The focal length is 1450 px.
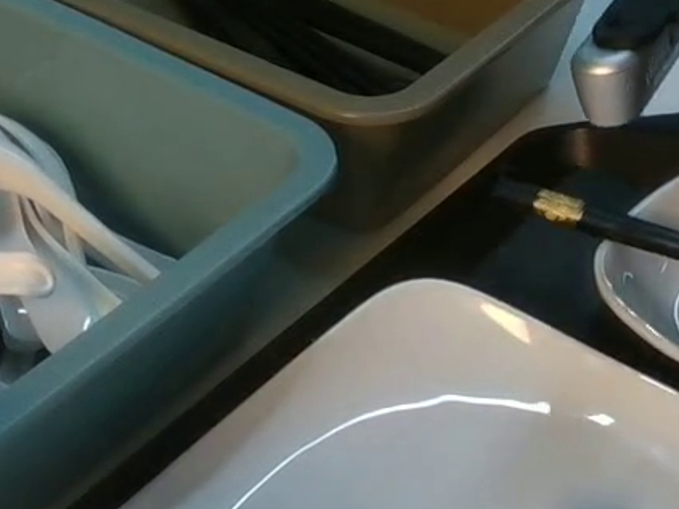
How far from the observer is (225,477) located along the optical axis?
1.686ft

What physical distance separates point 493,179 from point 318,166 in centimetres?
14.6

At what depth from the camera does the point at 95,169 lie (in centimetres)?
62.6

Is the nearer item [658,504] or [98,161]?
[658,504]

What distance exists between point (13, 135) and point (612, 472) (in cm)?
27.3

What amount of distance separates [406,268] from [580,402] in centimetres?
10.8

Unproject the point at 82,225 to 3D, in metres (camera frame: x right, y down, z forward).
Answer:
(-0.099, -0.011, 0.564)

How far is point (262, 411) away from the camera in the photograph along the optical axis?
53.4cm

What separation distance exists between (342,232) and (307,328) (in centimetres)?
7.3

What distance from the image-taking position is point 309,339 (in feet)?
1.901

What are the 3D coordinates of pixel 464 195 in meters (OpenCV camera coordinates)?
(0.056, -0.027, 0.651)

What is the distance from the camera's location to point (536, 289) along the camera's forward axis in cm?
60.9

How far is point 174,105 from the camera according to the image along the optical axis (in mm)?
581

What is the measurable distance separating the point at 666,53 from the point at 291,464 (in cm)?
19.5

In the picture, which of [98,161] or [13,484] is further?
[98,161]

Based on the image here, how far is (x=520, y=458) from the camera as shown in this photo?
0.525 m

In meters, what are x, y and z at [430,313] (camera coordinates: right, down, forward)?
(0.036, 0.023, 0.562)

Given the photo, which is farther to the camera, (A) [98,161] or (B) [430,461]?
(A) [98,161]

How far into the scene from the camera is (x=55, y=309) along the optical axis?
523 mm

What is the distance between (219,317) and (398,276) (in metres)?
0.104

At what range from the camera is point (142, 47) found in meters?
0.592
